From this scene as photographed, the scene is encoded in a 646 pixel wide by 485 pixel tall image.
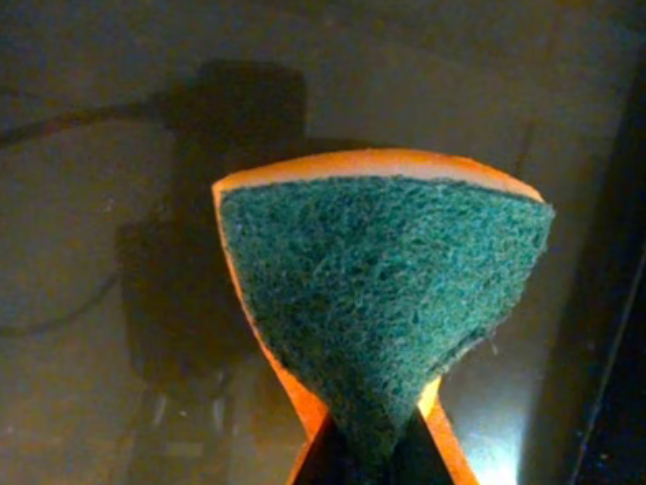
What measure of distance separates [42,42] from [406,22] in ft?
0.258

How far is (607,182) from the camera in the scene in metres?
0.139

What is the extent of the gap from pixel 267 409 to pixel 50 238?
2.59 inches

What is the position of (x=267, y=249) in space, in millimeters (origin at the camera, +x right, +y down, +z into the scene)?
(-8, 1, 82)

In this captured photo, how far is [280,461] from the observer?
0.145 meters

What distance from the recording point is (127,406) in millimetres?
136

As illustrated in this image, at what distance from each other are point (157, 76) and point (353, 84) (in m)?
0.043

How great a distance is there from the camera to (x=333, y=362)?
79 mm

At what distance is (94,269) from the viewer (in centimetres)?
12.8

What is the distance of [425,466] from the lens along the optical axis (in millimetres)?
67

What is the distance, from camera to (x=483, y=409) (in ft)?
0.491

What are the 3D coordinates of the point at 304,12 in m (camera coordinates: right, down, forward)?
(-0.004, -0.052, 0.121)

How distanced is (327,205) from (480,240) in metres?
0.024

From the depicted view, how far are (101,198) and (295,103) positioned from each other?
0.048 metres

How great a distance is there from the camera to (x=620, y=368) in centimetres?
14.5

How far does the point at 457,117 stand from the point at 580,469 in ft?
0.367

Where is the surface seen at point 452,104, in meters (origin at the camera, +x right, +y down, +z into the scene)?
(0.032, -0.034, 0.131)

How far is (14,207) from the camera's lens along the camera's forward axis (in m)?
0.123

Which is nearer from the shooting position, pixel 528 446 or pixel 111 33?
pixel 111 33

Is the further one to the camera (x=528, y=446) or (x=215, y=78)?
(x=528, y=446)
